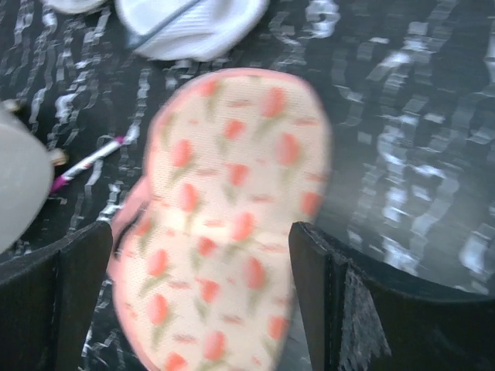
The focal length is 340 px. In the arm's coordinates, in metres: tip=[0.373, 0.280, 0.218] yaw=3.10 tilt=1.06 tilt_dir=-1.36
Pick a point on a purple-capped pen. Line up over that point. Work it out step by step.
Purple-capped pen: at (109, 148)
Spot straight below the gripper: (288, 229)
Error right in the image ≈ -0.214 m
Error up in the image ≈ 0.100 m
Image right, in the arm's axes = (cos(yaw), sin(yaw)) = (cos(3.10), sin(3.10)) = (-0.999, 0.042)
Image up, in the arm's axes = (-sin(yaw), cos(yaw)) = (-0.042, -0.999)
Move = error right · image right + error up · image up = -0.214 · (-0.999, 0.042) + 0.100 · (-0.042, -0.999) = (0.210, -0.109) m
Goal = tip + move = (0.373, 0.280) + (0.210, -0.109) = (0.583, 0.171) m
Length of the move = √(0.210² + (-0.109)²) = 0.237 m
Lined up before moving (within 0.02 m)? 0.237 ≥ 0.02, so no
